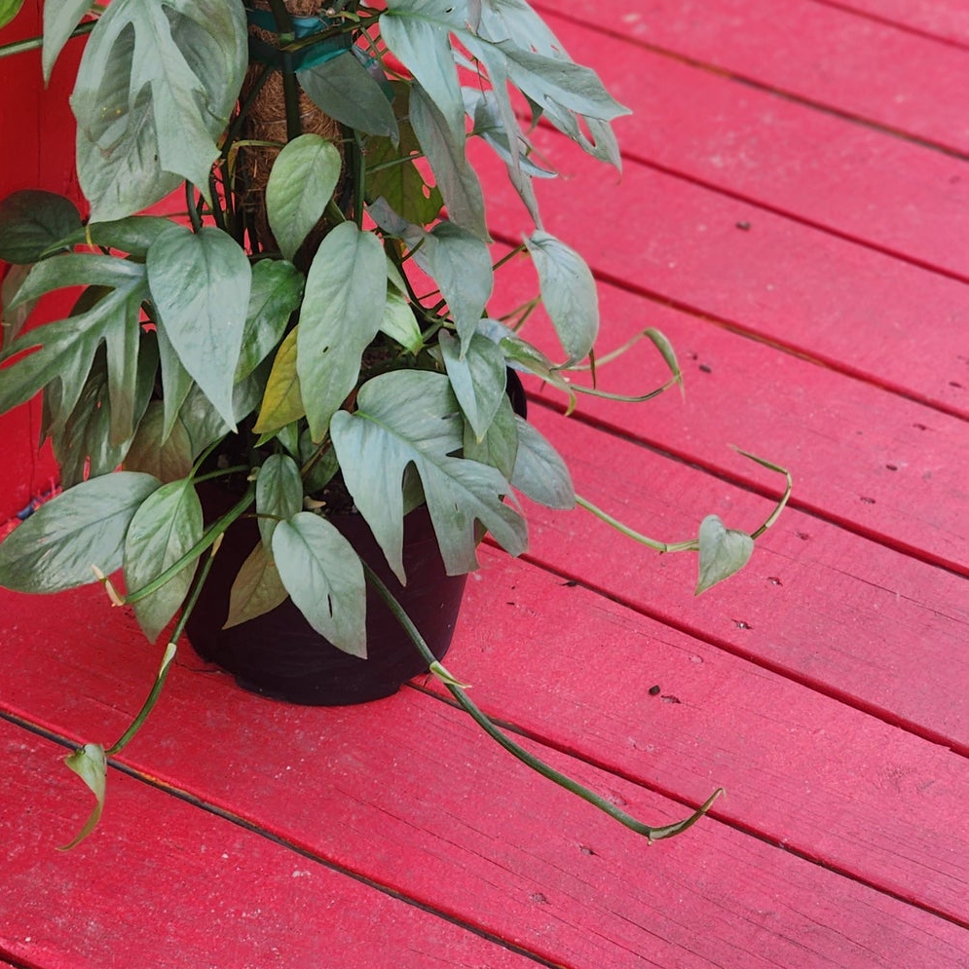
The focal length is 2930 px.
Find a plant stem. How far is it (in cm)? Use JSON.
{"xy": [521, 752], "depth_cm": 174.2}
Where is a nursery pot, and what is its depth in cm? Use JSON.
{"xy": [288, 631], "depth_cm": 184.2}
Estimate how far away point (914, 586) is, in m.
2.016
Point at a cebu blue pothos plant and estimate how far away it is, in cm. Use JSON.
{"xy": [268, 10], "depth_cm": 175.0}
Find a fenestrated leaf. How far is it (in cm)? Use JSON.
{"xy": [144, 52], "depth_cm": 159.1}
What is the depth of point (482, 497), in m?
1.746
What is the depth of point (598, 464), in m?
2.106
